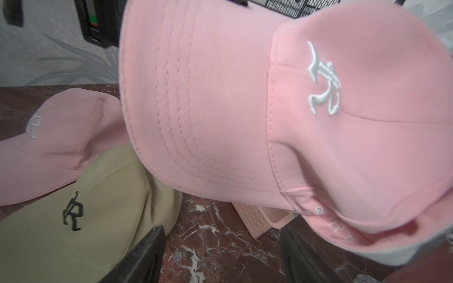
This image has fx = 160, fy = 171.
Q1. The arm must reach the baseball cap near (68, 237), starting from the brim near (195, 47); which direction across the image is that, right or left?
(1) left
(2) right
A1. 1

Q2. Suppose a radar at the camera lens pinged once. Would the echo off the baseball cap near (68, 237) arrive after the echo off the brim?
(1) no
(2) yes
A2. 2

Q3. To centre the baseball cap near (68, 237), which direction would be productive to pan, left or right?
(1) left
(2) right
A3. 1

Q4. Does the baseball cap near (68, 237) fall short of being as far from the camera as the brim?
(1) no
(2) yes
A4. 1

